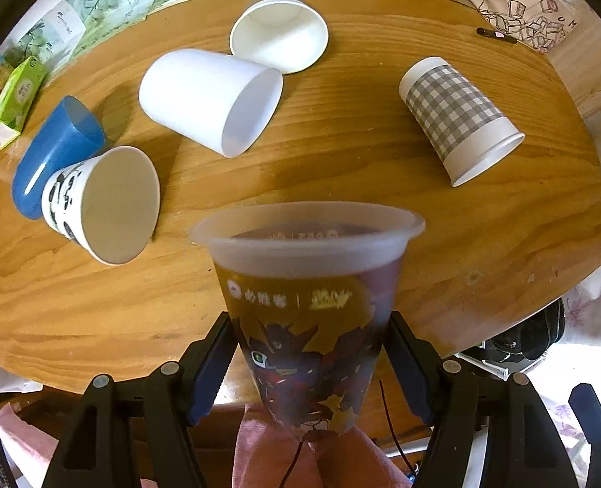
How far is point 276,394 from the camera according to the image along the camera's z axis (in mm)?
91

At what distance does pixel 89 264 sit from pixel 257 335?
179 millimetres

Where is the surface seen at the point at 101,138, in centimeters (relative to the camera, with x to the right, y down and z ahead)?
(-17.2, -9.1, 15.8)

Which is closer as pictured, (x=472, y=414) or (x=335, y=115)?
(x=472, y=414)

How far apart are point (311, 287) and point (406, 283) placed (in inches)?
4.64

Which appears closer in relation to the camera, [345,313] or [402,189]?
[345,313]

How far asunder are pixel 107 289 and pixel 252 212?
134 mm

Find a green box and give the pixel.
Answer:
(13,104)

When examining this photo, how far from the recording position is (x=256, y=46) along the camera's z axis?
0.494 feet

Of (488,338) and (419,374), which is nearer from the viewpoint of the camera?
(419,374)

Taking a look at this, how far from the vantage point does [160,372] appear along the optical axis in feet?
0.225

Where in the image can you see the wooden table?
(391, 146)

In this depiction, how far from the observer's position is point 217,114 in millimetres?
121

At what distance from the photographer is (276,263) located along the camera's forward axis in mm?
69

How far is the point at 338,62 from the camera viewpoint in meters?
0.182

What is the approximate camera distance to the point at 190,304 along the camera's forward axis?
0.159m

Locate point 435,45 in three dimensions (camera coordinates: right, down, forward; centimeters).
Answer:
(14.7, -22.2, 19.1)

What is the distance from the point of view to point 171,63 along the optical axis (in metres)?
0.123

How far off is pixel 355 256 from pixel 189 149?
0.158 m
